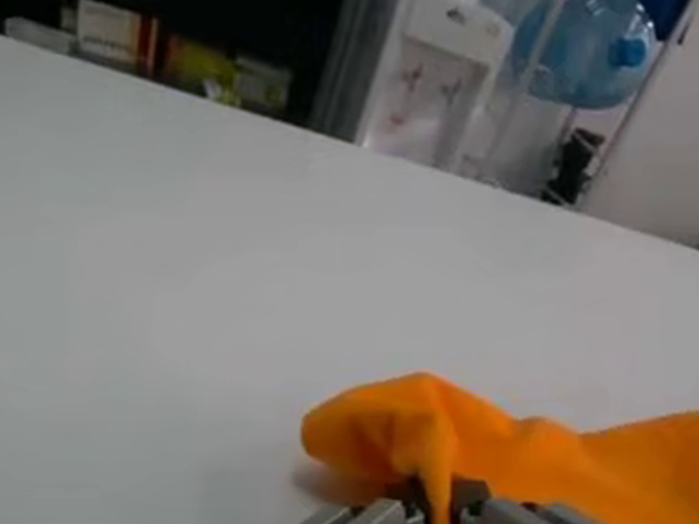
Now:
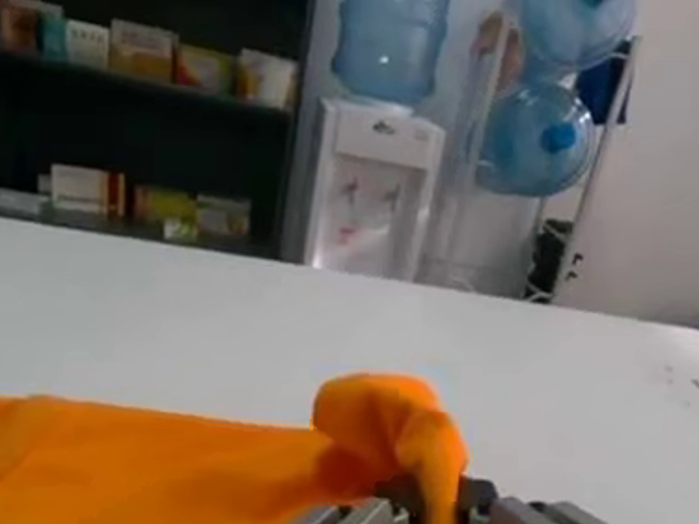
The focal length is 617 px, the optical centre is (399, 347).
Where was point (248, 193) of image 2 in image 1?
[291, 60]
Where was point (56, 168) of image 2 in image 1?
[84, 3]
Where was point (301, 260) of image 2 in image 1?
[351, 139]
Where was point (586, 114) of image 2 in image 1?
[651, 30]
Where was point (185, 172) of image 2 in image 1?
[221, 27]
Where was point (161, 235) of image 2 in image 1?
[202, 92]
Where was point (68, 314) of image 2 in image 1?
[385, 236]
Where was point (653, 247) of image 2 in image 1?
[664, 168]
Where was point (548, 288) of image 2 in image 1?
[570, 197]
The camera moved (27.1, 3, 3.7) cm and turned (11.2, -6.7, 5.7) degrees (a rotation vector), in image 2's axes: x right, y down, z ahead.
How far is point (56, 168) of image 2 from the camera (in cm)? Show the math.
In image 1: (84, 3)
Lens distortion: small
With the camera's turn undone = (84, 3) rotated by (-11.2, 6.7, -5.7) degrees = (167, 184)
Parallax in x = 167 − 56 = 111 px
Pixels from centre = 167 − 399 = -232 px
Depth = (focal length × move right − pixels from centre × move ahead) ÷ parallax = (617 × 27.1 − (-232) × 3.7) ÷ 111 = (16720.7 − (-858.4)) ÷ 111 = 17579.1 ÷ 111 = 158.4 cm
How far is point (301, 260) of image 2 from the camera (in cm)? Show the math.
In image 1: (351, 139)
Lens distortion: small
With the camera's turn undone = (351, 139) rotated by (-11.2, 6.7, -5.7) degrees = (410, 269)
Parallax in x = 410 − 301 = 109 px
Pixels from centre = 410 − 399 = 11 px
Depth = (focal length × move right − pixels from centre × move ahead) ÷ parallax = (617 × 27.1 − 11 × 3.7) ÷ 109 = (16720.7 − 40.7) ÷ 109 = 16680 ÷ 109 = 153.0 cm
